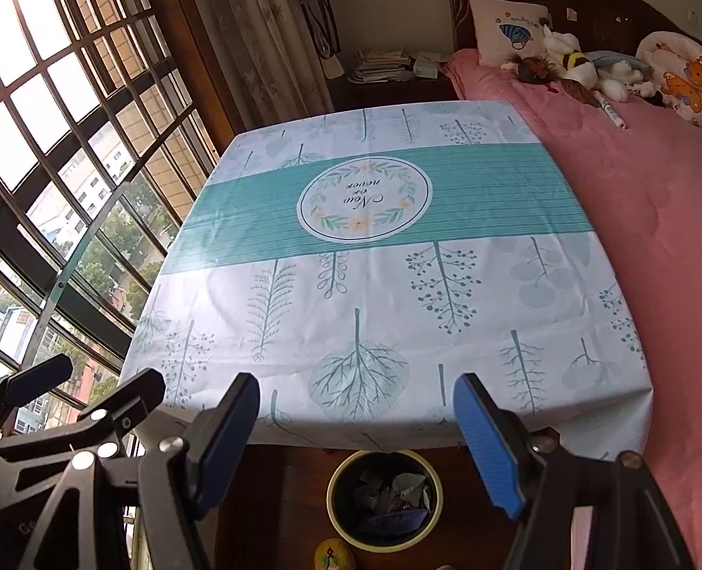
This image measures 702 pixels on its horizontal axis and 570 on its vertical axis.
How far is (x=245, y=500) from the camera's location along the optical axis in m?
0.82

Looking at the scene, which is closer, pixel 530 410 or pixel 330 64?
pixel 530 410

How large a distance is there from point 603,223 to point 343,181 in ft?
1.71

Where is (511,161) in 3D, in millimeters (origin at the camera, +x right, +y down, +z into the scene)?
(262, -204, 469)

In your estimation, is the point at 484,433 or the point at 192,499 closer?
the point at 192,499

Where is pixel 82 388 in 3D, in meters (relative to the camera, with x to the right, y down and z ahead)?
(-0.571, 0.216, 0.505)

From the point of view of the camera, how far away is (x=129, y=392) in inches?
4.50

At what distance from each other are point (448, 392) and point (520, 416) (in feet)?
0.24

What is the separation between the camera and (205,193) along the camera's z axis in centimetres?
59.7

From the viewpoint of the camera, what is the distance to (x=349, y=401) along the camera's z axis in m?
0.30

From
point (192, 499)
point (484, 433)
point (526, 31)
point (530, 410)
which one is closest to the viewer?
point (192, 499)

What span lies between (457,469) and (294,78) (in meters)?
1.42

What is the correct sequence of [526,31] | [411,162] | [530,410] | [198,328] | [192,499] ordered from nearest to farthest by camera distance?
[192,499], [530,410], [198,328], [411,162], [526,31]

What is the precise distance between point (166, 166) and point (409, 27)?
1286 mm

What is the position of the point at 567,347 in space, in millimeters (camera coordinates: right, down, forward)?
(220, 63, 282)

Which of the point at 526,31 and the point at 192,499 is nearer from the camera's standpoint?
the point at 192,499

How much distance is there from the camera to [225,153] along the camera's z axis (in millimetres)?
687

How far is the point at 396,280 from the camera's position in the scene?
37.6 cm

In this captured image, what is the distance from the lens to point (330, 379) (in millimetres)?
321

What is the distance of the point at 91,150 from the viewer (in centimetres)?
52.9

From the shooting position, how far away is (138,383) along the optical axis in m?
0.12

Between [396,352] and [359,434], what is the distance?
89mm

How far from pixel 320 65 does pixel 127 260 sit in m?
1.04
